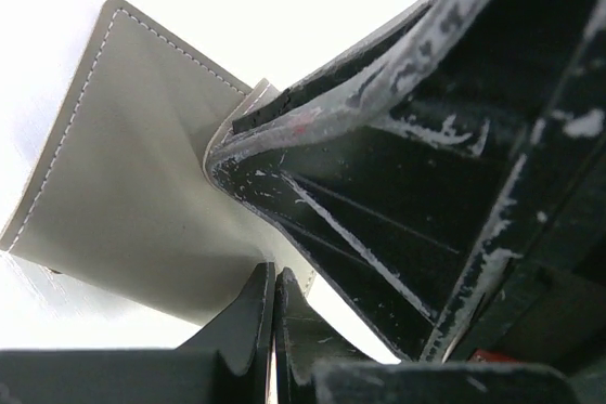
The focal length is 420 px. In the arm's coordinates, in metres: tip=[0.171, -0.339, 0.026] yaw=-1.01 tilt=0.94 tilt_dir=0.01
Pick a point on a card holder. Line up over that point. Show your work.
Card holder: at (120, 212)
Where the gripper would land: (272, 278)
Gap right in the image ≈ -0.049 m
Gap up in the image ≈ 0.026 m
Image right, in the arm's axes = (cos(yaw), sin(yaw)) = (cos(-1.01), sin(-1.01)) = (0.532, -0.847)
Image up, in the arm's axes = (-sin(yaw), cos(yaw)) = (0.847, 0.532)
Move = gap right × image right + gap up × image up = -0.049 × (0.532, -0.847) + 0.026 × (0.847, 0.532) = (-0.004, 0.055) m
New position = tip + move = (0.171, -0.339) + (-0.004, 0.055) = (0.167, -0.284) m
Distance to move = √((-0.004)² + 0.055²) = 0.055 m
Lined up before the move (within 0.02 m)? 0.055 ≥ 0.02, so no
